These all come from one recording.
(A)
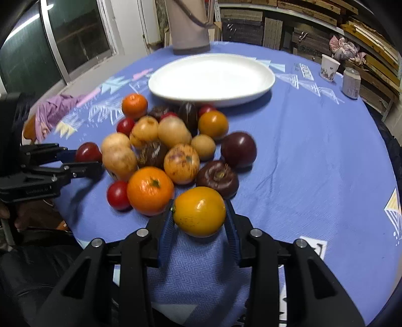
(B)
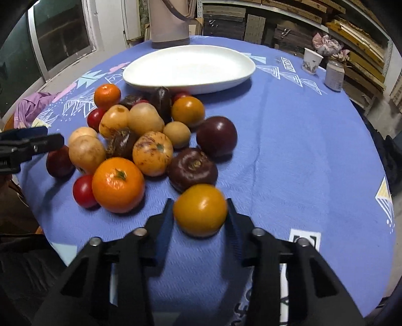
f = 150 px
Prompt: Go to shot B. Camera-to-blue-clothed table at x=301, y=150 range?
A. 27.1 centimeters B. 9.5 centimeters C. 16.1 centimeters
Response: C

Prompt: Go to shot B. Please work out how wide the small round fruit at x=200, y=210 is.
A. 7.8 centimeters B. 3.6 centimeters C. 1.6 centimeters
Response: B

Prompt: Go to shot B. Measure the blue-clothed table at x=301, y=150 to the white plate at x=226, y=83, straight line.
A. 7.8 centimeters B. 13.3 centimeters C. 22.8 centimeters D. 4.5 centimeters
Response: B

